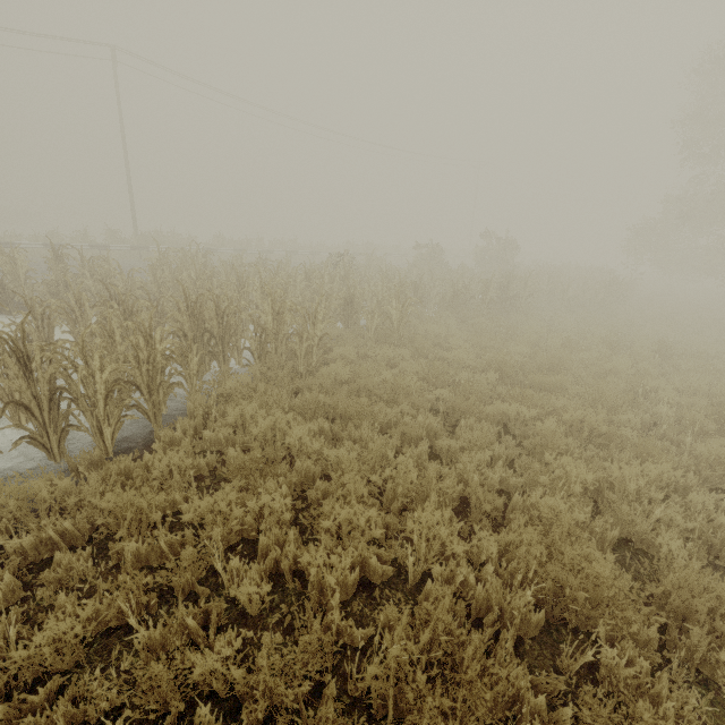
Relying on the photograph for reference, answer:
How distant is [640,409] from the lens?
6875 mm

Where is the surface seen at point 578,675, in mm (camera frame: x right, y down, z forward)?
(1702, 2471, 2859)

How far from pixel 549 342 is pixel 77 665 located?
11.2 metres

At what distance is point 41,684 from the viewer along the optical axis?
8.34 ft

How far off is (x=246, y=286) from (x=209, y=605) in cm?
850

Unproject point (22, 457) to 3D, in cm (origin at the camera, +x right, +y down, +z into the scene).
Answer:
(-466, 129, 496)

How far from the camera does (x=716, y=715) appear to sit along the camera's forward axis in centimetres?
268

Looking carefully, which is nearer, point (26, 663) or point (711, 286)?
point (26, 663)

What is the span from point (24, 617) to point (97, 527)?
3.16 feet

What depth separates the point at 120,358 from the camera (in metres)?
6.11

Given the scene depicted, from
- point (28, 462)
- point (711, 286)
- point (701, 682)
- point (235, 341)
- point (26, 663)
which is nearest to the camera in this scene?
point (26, 663)

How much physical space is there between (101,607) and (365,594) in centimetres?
215

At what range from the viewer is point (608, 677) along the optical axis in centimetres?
262

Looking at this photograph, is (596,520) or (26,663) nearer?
(26,663)

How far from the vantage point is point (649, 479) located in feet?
15.1

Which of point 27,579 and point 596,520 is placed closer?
point 27,579

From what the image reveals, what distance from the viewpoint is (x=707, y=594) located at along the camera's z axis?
3.28 metres

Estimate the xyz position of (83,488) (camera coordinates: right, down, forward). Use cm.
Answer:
(-286, 129, 371)

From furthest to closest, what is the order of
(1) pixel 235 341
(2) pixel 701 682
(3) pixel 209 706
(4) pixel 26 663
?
(1) pixel 235 341 > (2) pixel 701 682 > (4) pixel 26 663 > (3) pixel 209 706

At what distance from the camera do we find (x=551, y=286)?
1728 cm

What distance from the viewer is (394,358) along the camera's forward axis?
8.86 metres
